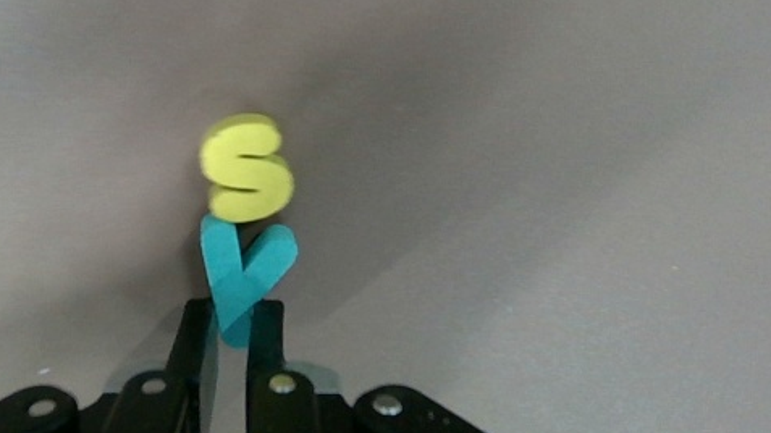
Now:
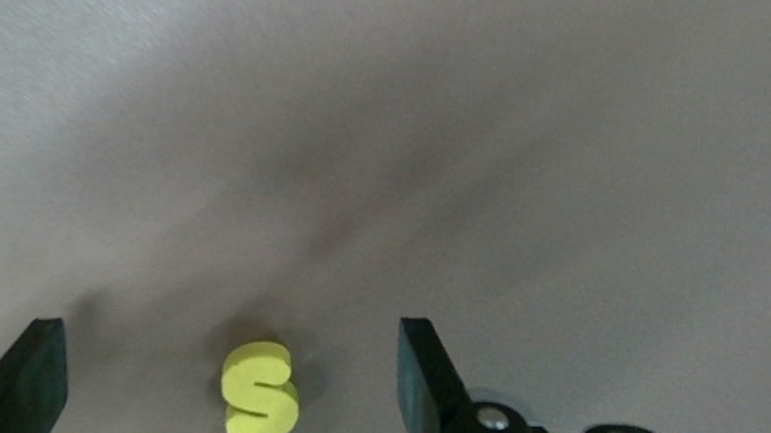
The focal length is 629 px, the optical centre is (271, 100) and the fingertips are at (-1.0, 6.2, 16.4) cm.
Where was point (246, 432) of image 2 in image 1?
[236, 211]
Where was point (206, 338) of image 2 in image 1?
[177, 114]
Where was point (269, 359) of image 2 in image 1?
[252, 126]
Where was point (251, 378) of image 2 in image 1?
[234, 150]
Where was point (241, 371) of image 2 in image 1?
[222, 143]
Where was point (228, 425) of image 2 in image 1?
[215, 205]
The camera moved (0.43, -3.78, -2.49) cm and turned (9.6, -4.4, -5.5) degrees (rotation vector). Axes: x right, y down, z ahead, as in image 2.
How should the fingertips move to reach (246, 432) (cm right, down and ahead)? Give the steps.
Match in image 1: (236, 211)
Lens distortion: small
With the camera's turn undone = (236, 211) rotated by (-9.6, 4.4, 5.5) degrees = (268, 322)
Shift in y = 322 - 432 = -110 px
Pixels from centre = 322 - 100 = 222 px
Depth = (focal length * move down - pixels from centre * move ahead) / shift = (629 * (-3.78) - 222 * (-2.49)) / (-110) = (-2377.62 - (-552.78)) / (-110) = -1824.84 / (-110) = 16.6 cm
Right of the camera = (x - centre x) * depth / focal length = (246 - 271) * 16.6 / 629 = -0.7 cm
Down from the camera = (y - centre y) * depth / focal length = (432 - 100) * 16.6 / 629 = 8.8 cm
From the fingertips = (right, down, depth) - fingertips = (-0.7, 8.8, 16.6) - (-1.0, 6.2, 16.4) = (0.3, 2.6, 0.2) cm
Is that point where the fingertips would close? no
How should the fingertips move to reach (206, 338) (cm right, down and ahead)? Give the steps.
Match in image 1: (177, 114)
Lens distortion: small
With the camera's turn undone = (177, 114) rotated by (-9.6, 4.4, 5.5) degrees = (219, 213)
Shift in y = 213 - 338 = -125 px
Pixels from centre = 213 - 100 = 113 px
Depth = (focal length * move down - pixels from centre * move ahead) / shift = (629 * (-3.78) - 113 * (-2.49)) / (-125) = (-2377.62 - (-281.37)) / (-125) = -2096.25 / (-125) = 16.8 cm
Right of the camera = (x - centre x) * depth / focal length = (206 - 271) * 16.8 / 629 = -1.7 cm
Down from the camera = (y - centre y) * depth / focal length = (338 - 100) * 16.8 / 629 = 6.4 cm
From the fingertips = (right, down, depth) - fingertips = (-1.7, 6.4, 16.8) - (-1.0, 6.2, 16.4) = (-0.7, 0.2, 0.4) cm
Is that point where the fingertips would close? yes
